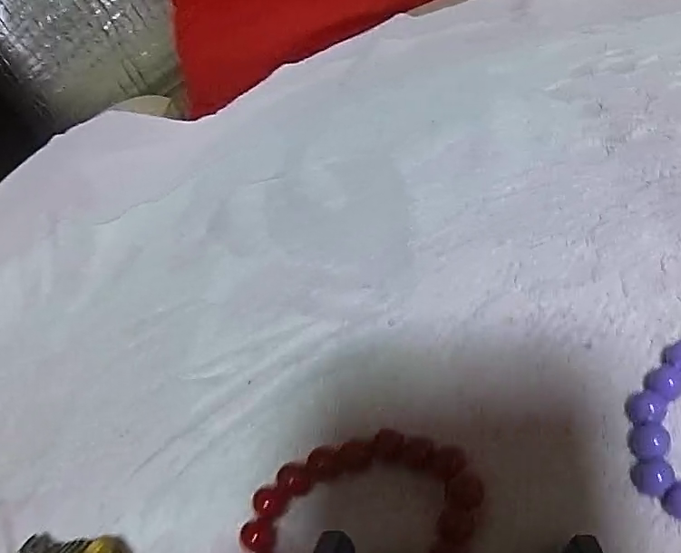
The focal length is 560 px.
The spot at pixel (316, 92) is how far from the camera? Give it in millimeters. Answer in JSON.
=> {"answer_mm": 391}
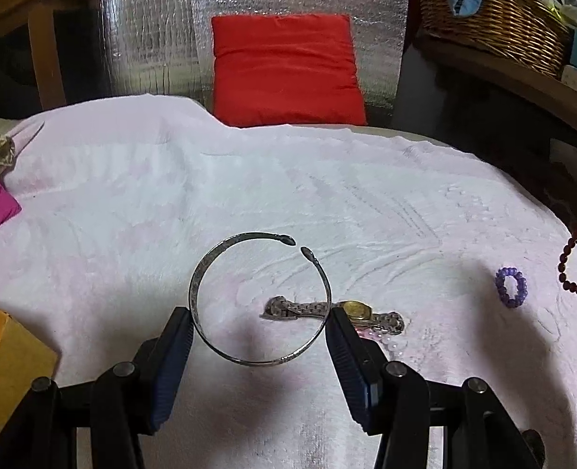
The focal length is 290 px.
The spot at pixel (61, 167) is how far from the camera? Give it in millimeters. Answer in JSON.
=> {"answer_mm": 396}
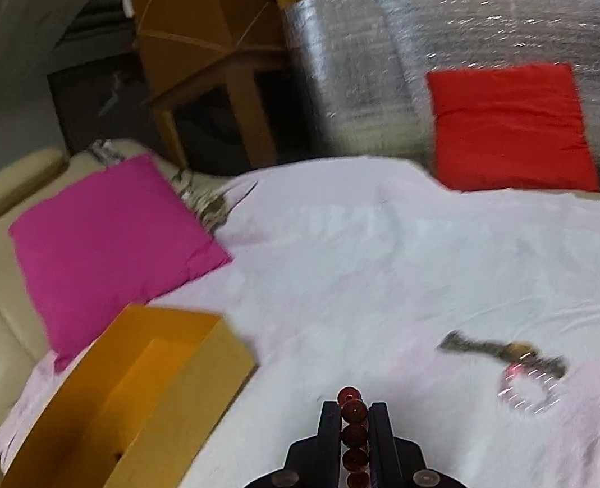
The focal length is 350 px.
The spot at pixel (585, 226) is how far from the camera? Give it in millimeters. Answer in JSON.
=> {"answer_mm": 372}
